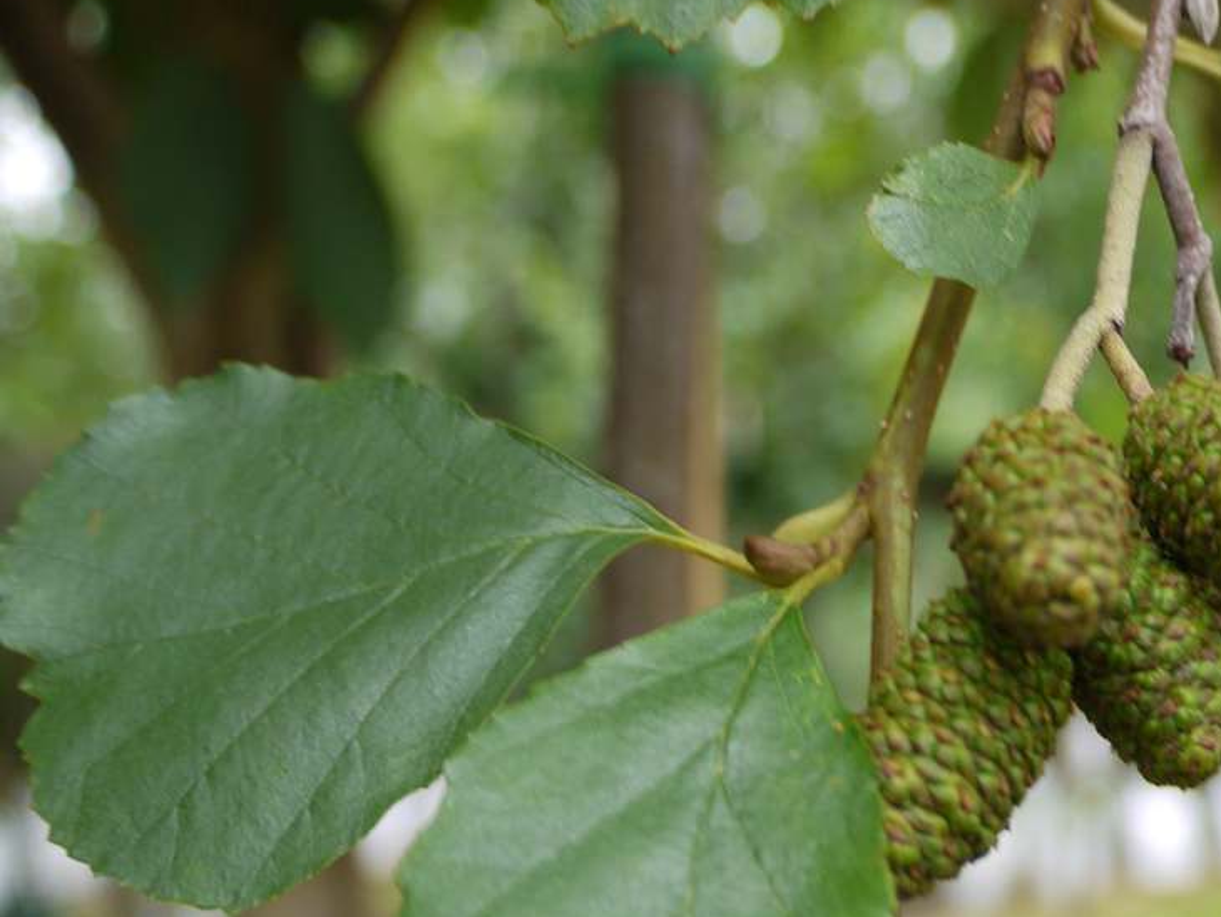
(1) Tell me the distance between the green alder cone at pixel column 960, row 737 and the cluster of alder cones at pixel column 1158, row 616.
Solution: 2.3 cm
(2) How far back from the lens is the green alder cone at pixel column 960, row 737?
Solution: 23.1 cm
(3) how far the point at column 509, row 471 from the point at column 726, row 695
Solution: 3.4 cm
(4) What's the camera's distance to the cluster of alder cones at pixel column 1158, row 616?
Solution: 24.4 cm
(5) Please tell me the depth of the point at column 509, row 471 as seen from the camera.
Solution: 25.2 cm
(6) how far away is the point at column 597, row 0 from the point at column 531, row 907
Solution: 8.6 cm
